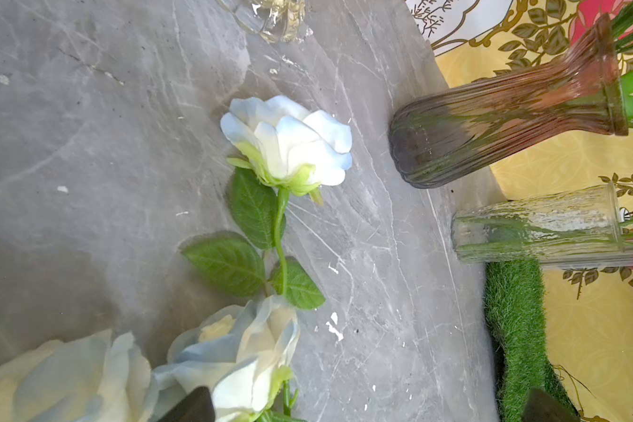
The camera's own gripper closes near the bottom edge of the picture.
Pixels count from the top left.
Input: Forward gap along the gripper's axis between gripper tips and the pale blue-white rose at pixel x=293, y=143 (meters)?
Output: 0.14 m.
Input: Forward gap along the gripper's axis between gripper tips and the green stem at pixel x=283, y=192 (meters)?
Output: 0.15 m.
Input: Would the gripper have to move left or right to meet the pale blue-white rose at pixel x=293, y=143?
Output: Left.
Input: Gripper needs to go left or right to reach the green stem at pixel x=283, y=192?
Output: Left.
